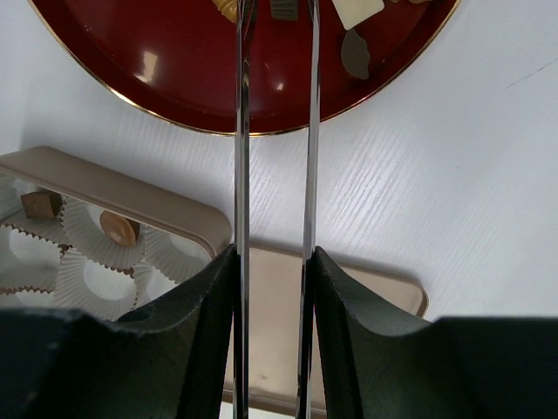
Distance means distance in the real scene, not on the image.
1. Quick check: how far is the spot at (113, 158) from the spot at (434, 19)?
0.254 m.
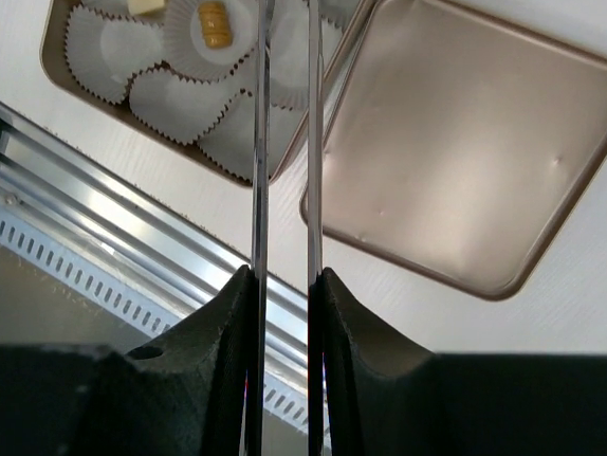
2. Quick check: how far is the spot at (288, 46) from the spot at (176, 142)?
0.107 m.
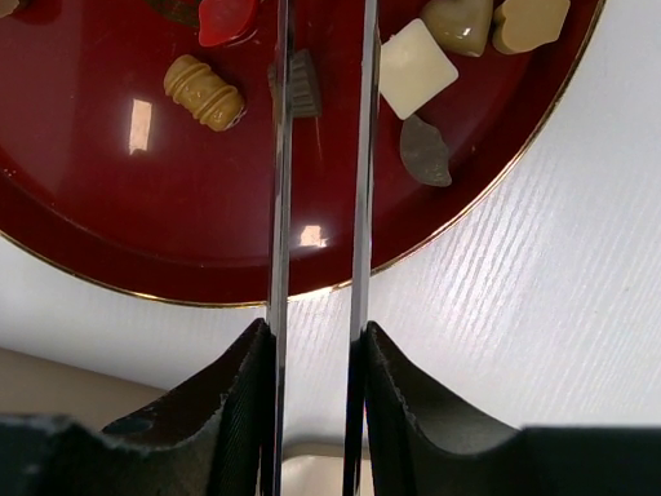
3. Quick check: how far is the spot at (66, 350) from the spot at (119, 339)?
0.032 m.
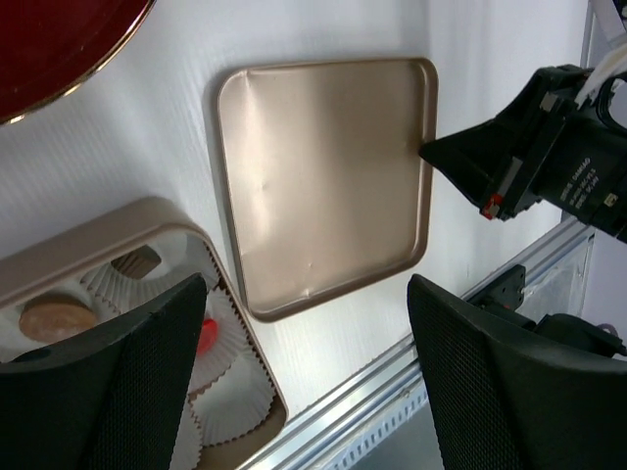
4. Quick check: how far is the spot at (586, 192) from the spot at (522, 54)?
0.228 m.
